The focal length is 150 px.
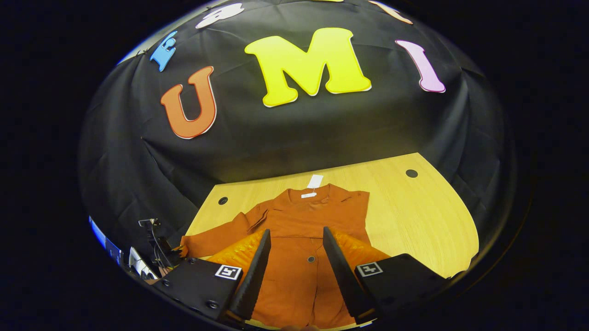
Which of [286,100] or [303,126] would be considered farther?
[303,126]

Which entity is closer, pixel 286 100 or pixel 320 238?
pixel 320 238

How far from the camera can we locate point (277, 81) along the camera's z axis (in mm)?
376

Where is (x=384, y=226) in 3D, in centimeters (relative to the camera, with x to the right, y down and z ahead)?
(25.4, 18.6, 33.3)

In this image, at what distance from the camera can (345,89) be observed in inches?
14.96

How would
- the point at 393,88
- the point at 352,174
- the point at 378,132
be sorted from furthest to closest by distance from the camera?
the point at 352,174 > the point at 378,132 > the point at 393,88

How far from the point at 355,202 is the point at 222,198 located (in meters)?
0.590

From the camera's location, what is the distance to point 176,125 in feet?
1.457

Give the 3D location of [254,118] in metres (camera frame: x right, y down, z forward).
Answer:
(-0.141, -0.197, 0.462)

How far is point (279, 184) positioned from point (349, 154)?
32.9 centimetres

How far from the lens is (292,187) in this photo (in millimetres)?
602

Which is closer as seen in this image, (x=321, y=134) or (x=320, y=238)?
(x=320, y=238)

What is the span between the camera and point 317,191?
0.540m

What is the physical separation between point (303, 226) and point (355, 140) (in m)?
0.392

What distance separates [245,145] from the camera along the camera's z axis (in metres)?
0.537

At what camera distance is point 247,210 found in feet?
1.771

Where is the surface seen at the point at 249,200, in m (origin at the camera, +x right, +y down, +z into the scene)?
(-0.195, 0.150, 0.594)

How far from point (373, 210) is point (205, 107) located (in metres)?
0.705

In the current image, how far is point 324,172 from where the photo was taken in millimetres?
629

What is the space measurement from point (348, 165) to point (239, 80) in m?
0.576

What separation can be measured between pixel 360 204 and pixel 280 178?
38.2cm

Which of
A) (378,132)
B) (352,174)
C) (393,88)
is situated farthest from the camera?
(352,174)

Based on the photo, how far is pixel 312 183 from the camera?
0.593m
